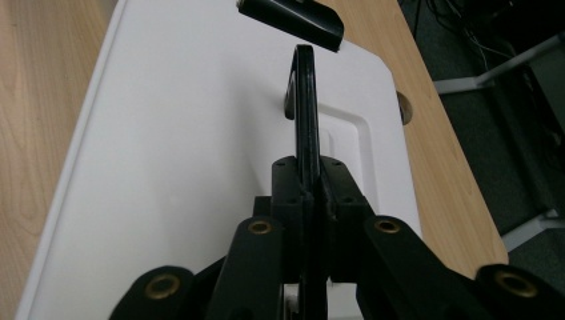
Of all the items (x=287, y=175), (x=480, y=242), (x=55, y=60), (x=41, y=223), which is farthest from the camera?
(x=480, y=242)

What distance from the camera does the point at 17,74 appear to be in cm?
24.2

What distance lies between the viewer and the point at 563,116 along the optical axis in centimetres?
128.6

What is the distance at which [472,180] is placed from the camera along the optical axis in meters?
0.409

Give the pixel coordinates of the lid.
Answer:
[185, 154]

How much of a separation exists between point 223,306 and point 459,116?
163.0cm

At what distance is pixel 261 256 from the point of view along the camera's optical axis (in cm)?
6.2

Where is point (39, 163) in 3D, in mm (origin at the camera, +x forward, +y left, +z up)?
(232, 196, -3)

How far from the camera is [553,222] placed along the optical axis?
1428mm

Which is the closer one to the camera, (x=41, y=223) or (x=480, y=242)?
(x=41, y=223)

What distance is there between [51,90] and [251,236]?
273mm

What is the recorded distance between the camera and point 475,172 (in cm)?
135.2

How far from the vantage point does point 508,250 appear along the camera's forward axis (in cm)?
130.9

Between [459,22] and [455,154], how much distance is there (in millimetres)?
1580

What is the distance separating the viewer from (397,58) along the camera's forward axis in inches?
16.29

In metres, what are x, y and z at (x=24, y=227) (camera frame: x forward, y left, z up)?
(0.219, 0.196, -0.052)

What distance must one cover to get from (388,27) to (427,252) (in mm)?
437

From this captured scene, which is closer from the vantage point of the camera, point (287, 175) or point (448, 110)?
point (287, 175)
